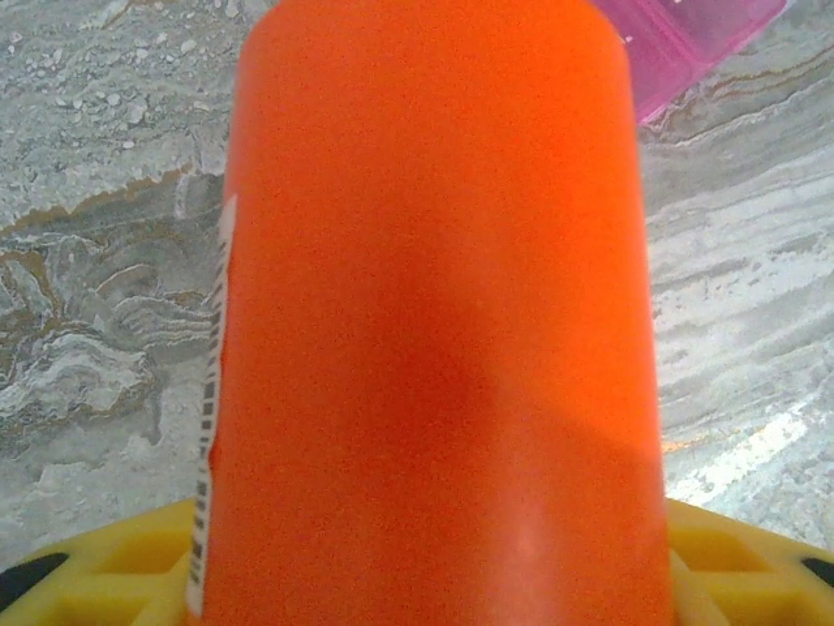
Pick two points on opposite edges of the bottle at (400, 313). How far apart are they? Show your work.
Physical size ≈ 5.2 cm
Opposite edges: (227, 313), (649, 313)
Apparent size = 649 - 227 = 422 px
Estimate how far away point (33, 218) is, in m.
0.134
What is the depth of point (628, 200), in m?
0.065
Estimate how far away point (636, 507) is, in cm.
5.6
